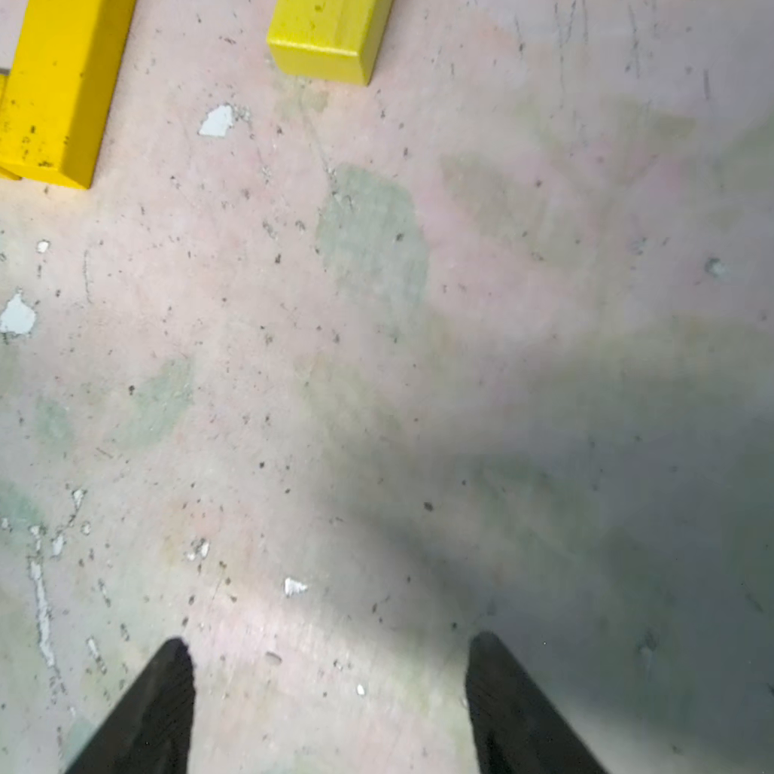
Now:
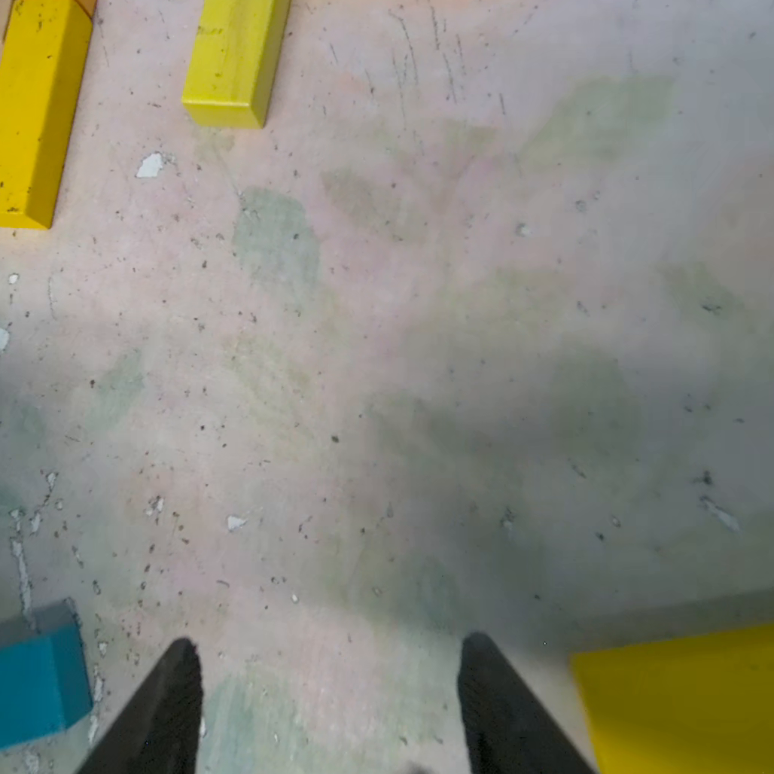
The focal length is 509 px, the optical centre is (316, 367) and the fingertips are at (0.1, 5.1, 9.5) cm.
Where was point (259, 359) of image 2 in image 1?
[339, 389]
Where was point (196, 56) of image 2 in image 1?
out of view
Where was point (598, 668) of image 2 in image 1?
out of view
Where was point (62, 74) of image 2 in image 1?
out of view
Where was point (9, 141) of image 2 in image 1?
[44, 73]
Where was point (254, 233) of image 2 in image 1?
[344, 226]
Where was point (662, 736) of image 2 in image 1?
out of view
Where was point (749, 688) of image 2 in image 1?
out of view
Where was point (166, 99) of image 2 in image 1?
[244, 34]
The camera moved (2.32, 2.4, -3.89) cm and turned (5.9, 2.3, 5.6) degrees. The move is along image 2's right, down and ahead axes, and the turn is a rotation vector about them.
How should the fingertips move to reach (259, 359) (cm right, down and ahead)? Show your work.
Match in image 1: (339, 389)
Lens distortion: small
With the camera's turn undone = (339, 389) rotated by (-5.9, -2.3, -5.6) degrees = (323, 440)
Shift in y = 440 − 359 = 81 px
Pixels from centre = 440 − 367 = 73 px
Depth = (focal length × move down − pixels from centre × move ahead) / shift = (509 × 2.4 − 73 × (-3.89)) / 81 = (1221.6 − (-283.97)) / 81 = 1505.57 / 81 = 18.6 cm
Right of the camera = (x − centre x) × depth / focal length = (259 − 316) × 18.6 / 509 = -2.1 cm
Down from the camera = (y − centre y) × depth / focal length = (359 − 367) × 18.6 / 509 = -0.3 cm
Offset = (right, down, depth) − fingertips = (-2.1, -0.3, 18.6) − (0.1, 5.1, 9.5) = (-2.2, -5.4, 9.1) cm
Between the fingers? no
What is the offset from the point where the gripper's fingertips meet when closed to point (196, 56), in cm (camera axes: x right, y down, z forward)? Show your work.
Match in image 1: out of view, so can't triangulate
Depth ≈ 19.5 cm
Right of the camera ≈ -4.6 cm
Down from the camera ≈ -11.2 cm
Offset = (right, down, depth) − fingertips = (-4.6, -11.2, 19.5) − (0.1, 5.1, 9.5) = (-4.7, -16.3, 10.0) cm
Between the fingers? no
